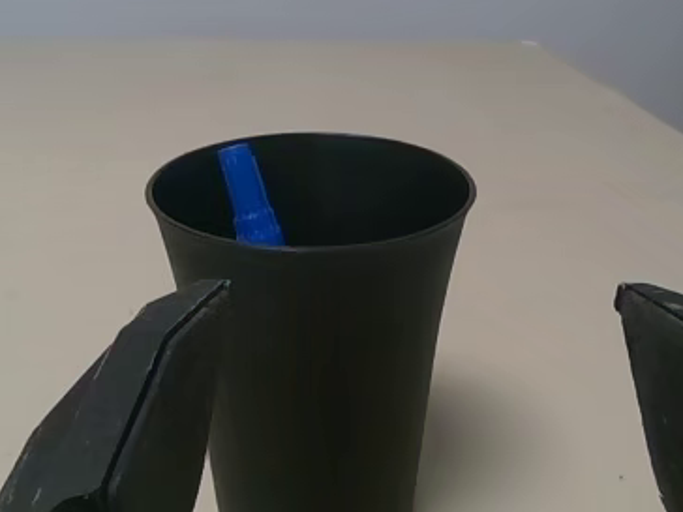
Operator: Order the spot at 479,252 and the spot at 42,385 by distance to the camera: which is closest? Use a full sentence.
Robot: Comparing the spot at 479,252 with the spot at 42,385, the nearer to the camera is the spot at 42,385.
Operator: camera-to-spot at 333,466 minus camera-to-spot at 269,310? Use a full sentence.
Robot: The spot at 333,466 is more remote from the camera than the spot at 269,310 by 27 mm.
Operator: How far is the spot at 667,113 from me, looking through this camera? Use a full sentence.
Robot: The range from the camera to the spot at 667,113 is 1597 mm.
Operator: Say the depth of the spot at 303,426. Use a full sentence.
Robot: The range from the camera to the spot at 303,426 is 189 mm.
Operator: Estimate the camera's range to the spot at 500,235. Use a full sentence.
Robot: Seen from the camera, the spot at 500,235 lies at a depth of 450 mm.
